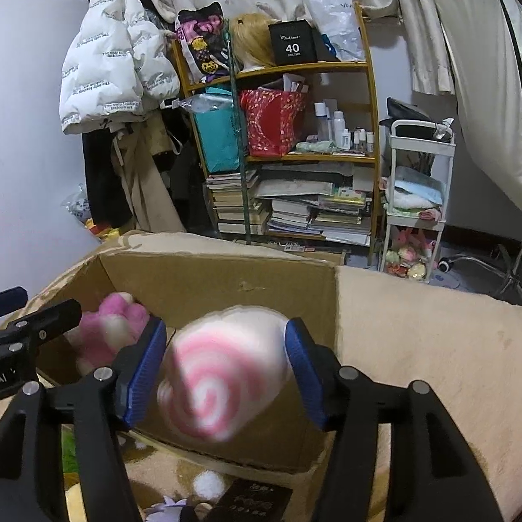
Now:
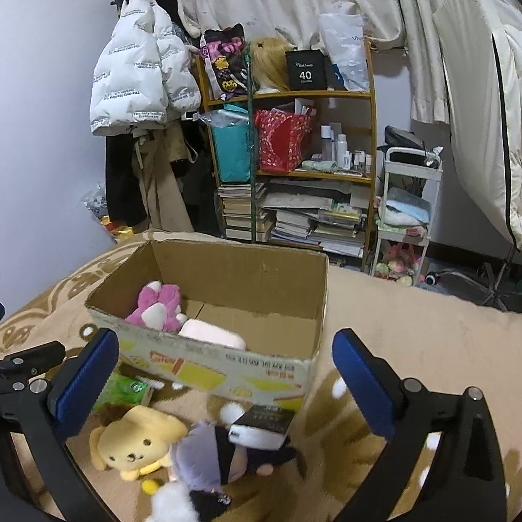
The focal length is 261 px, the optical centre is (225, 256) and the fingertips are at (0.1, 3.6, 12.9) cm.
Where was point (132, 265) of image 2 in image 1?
[77, 289]
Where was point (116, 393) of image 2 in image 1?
[66, 456]
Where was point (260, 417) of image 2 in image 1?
[242, 508]
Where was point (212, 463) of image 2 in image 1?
out of view
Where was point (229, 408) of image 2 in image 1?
[206, 478]
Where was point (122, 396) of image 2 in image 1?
[70, 459]
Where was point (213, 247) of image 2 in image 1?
[175, 261]
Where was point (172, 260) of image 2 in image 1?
[129, 277]
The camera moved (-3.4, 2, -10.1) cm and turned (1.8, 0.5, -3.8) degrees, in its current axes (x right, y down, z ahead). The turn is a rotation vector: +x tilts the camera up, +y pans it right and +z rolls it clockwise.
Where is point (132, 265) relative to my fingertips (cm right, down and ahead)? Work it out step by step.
In image 1: (77, 289)
Lens distortion: too large to triangulate
Depth by eye ≈ 33.3 cm
Right of the camera ≈ -12.4 cm
Down from the camera ≈ 1.2 cm
From the fingertips = (right, down, depth) - fingertips = (-12.4, 1.2, 33.3) - (0.1, 3.6, 12.9) = (-12.5, -2.4, 20.4) cm
Between the fingers? no
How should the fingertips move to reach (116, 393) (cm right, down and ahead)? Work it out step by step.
In image 1: (66, 456)
Lens distortion: too large to triangulate
Depth by eye ≈ 23.9 cm
Right of the camera ≈ -12.0 cm
Down from the camera ≈ 15.1 cm
From the fingertips = (right, down, depth) - fingertips = (-12.0, 15.1, 23.9) - (0.1, 3.6, 12.9) = (-12.1, 11.5, 11.0) cm
Between the fingers? no
